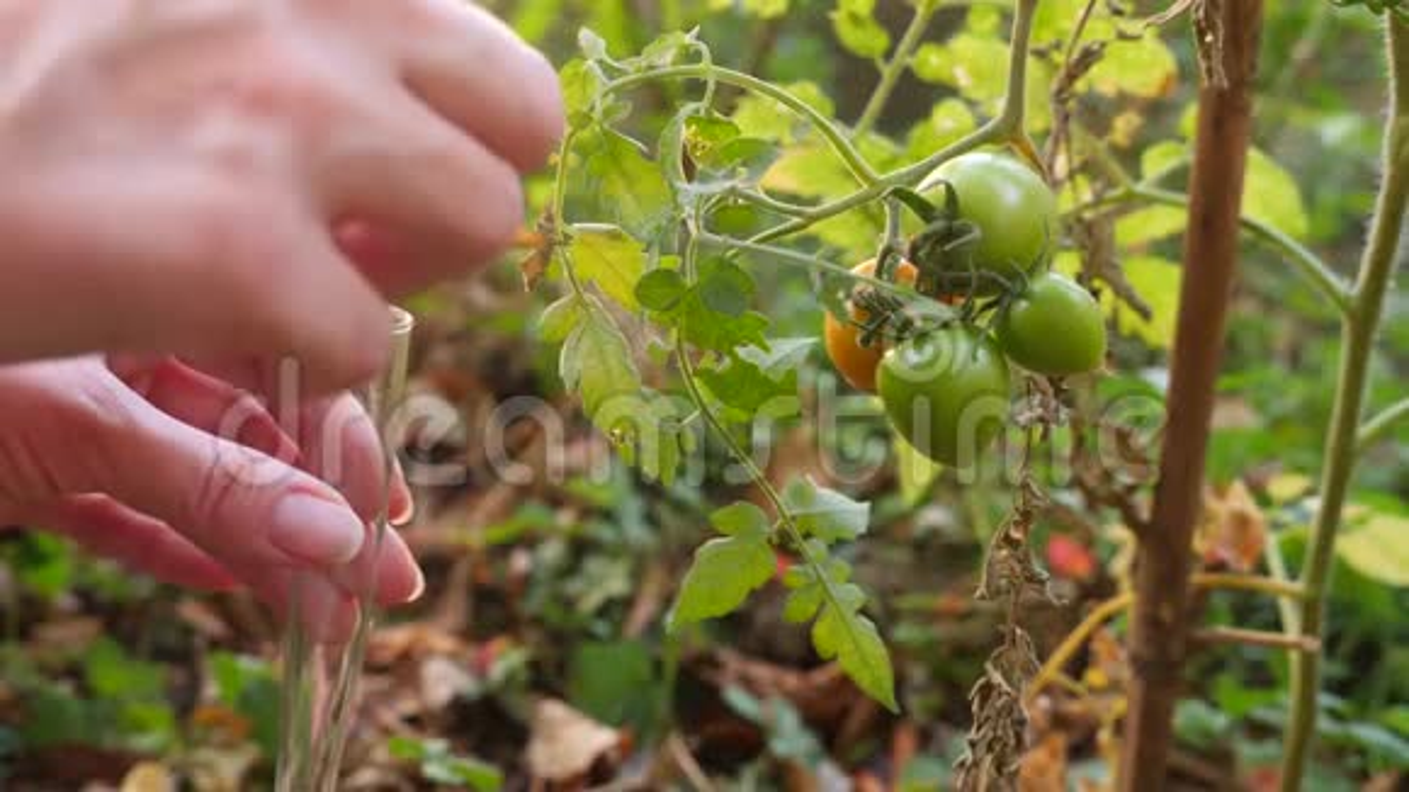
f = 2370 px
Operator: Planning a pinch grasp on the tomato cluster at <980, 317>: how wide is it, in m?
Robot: Roughly 0.074 metres.
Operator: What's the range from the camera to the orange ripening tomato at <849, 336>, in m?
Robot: I'd say 0.655 metres.
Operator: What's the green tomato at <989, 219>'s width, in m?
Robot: roughly 0.035 metres
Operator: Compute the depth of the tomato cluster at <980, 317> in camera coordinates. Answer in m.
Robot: About 0.614 metres.
